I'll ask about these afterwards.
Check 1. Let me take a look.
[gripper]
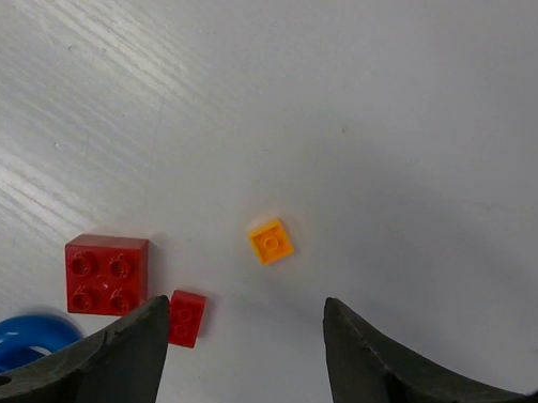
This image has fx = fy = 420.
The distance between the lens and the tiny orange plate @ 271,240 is 19.2 cm.
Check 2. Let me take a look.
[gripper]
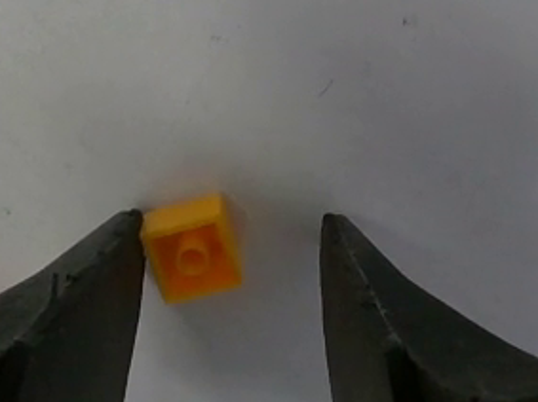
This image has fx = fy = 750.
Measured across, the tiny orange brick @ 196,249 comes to 1.7 cm.
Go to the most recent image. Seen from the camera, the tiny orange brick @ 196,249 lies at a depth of 14.2 cm.
